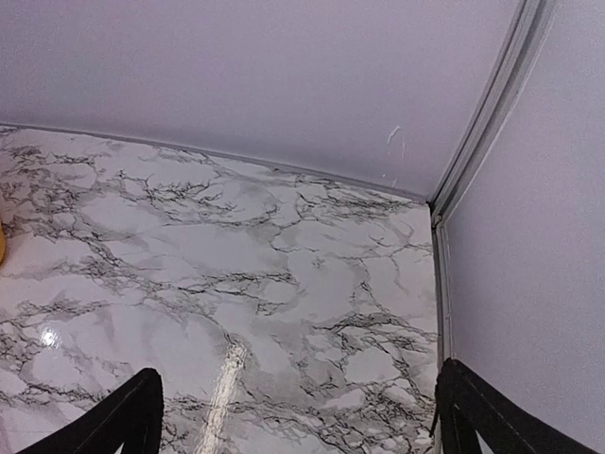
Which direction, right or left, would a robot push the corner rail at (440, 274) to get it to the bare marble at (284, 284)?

left

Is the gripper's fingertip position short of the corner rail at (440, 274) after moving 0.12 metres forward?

yes

